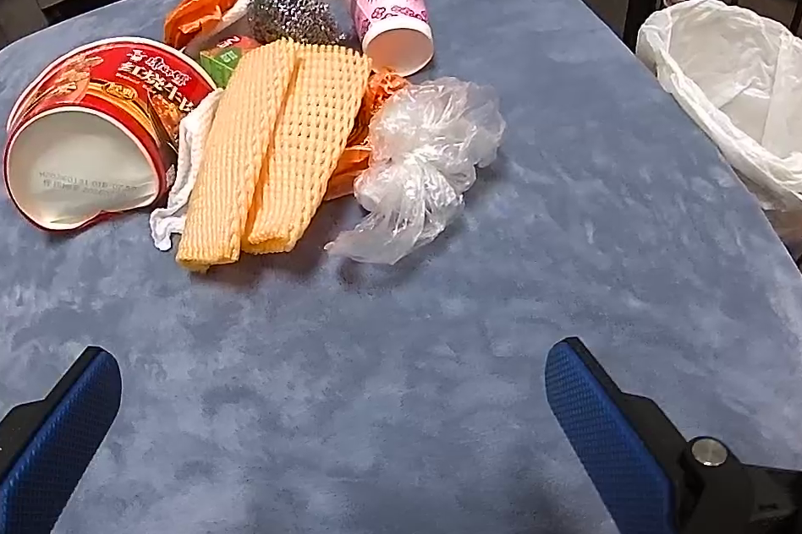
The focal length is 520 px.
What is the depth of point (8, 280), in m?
0.312
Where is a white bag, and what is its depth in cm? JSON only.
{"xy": [738, 54], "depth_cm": 41.6}
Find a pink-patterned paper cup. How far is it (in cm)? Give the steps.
Pixel: (390, 12)
Endpoints: (354, 23), (424, 6)
Size in the image = sqrt((424 - 354)^2 + (23 - 6)^2) = 72 px
Physical size: about 5.3 cm
Depth = focal length * physical size / size in the image = 520 * 5.3 / 72 = 38.3 cm
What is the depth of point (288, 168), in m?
0.275
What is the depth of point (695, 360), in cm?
20.7
